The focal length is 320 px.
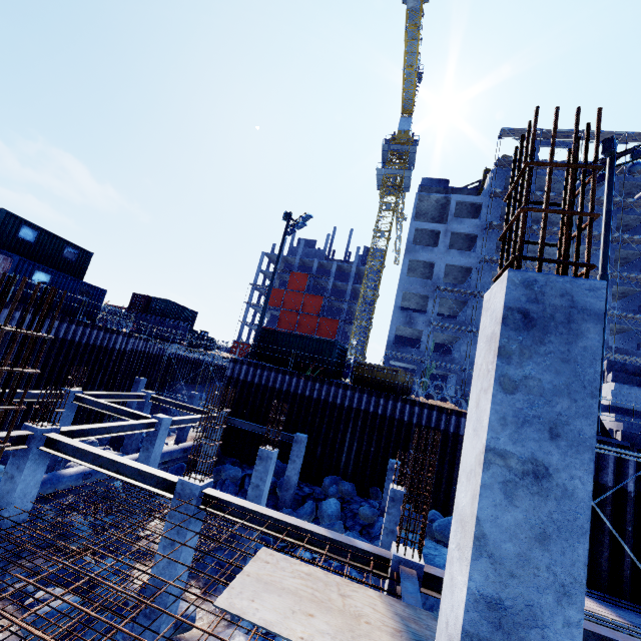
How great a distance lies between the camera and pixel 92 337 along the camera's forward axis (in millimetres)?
20219

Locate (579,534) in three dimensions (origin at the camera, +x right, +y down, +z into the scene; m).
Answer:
(1.52, 1.26, 1.88)

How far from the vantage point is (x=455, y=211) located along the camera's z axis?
133ft

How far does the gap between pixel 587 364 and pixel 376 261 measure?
49.9 metres

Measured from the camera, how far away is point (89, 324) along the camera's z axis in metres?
19.9

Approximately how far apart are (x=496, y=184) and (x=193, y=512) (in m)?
42.7

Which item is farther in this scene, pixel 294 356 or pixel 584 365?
pixel 294 356

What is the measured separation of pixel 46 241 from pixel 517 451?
91.8 feet

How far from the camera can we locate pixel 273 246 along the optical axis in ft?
240

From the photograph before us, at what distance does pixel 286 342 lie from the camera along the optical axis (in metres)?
22.5

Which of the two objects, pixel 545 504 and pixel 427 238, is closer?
pixel 545 504

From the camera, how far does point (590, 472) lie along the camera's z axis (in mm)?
1940

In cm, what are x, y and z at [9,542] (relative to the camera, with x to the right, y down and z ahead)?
(-750, 535, 773)

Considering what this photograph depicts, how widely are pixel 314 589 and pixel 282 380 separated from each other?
624 inches

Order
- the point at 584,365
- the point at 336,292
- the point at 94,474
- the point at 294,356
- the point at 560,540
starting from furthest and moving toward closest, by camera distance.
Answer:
the point at 336,292 → the point at 294,356 → the point at 94,474 → the point at 584,365 → the point at 560,540

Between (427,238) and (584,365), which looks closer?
(584,365)

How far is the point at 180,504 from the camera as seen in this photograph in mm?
6926

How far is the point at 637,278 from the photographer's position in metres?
31.1

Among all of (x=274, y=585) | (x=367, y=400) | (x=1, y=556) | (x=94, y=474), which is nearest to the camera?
(x=274, y=585)

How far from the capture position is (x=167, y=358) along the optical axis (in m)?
33.3

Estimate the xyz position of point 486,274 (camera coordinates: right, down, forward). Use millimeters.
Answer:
(18037, -4959, 34875)

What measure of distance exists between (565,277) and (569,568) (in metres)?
1.79

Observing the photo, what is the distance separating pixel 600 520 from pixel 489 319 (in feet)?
37.0
